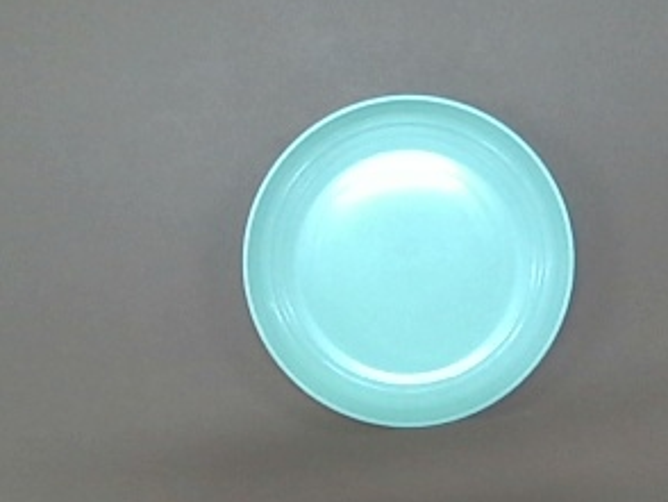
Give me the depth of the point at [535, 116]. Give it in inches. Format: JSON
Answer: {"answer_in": 22}
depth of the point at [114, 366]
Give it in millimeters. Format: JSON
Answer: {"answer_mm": 563}
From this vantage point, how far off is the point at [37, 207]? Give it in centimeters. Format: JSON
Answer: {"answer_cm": 56}
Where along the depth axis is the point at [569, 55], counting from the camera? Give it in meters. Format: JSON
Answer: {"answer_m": 0.54}
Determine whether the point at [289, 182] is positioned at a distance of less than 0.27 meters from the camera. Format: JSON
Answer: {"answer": false}
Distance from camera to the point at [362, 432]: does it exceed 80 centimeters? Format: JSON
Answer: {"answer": false}
